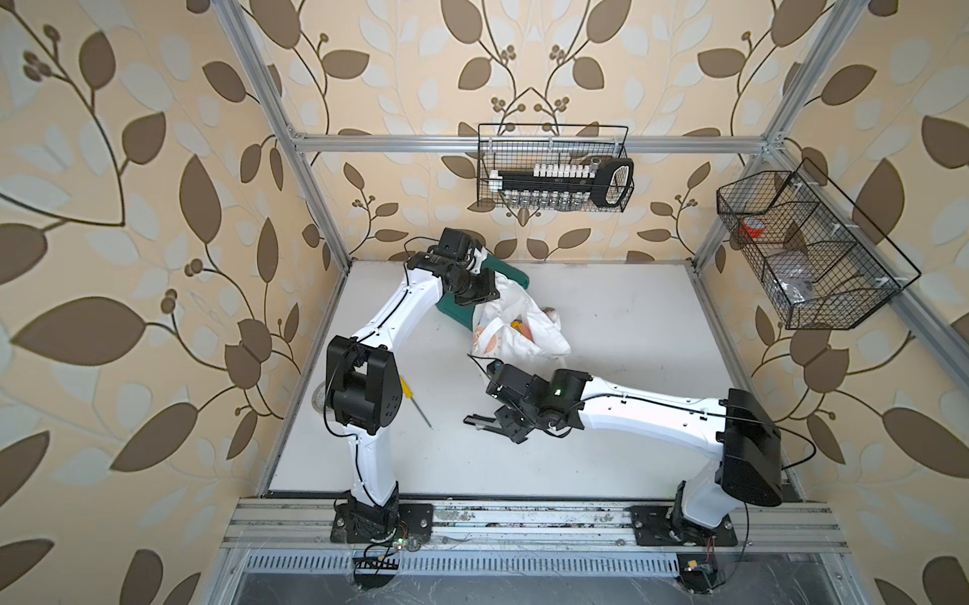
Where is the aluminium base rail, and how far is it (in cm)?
(250, 527), 75.7 cm
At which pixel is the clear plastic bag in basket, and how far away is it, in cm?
(793, 270), 73.9 cm
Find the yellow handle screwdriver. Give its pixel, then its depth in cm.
(405, 385), 94.0 cm
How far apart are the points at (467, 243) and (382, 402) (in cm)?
36.3
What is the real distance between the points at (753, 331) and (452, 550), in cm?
93.0
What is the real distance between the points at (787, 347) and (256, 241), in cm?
126.7
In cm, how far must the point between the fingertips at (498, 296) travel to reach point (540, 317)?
11.3
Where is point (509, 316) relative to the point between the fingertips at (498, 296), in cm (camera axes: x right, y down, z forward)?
2.9, 5.5, 12.0
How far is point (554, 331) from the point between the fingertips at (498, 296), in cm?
16.5
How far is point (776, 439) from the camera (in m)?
0.475
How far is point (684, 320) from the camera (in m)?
1.091
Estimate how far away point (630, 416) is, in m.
0.492
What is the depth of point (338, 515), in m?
0.757
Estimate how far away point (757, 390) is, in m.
1.000
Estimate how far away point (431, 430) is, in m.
0.885
